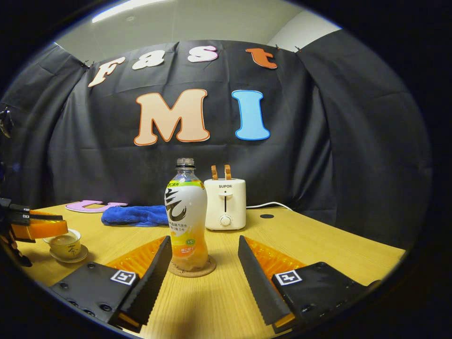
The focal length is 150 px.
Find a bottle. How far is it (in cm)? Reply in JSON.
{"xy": [186, 198], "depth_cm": 19.7}
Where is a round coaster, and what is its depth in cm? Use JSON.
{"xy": [209, 267], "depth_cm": 23.0}
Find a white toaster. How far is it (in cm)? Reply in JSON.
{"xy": [225, 191], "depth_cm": 44.4}
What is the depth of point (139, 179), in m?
0.814
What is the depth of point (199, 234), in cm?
21.2
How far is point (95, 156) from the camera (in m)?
0.798
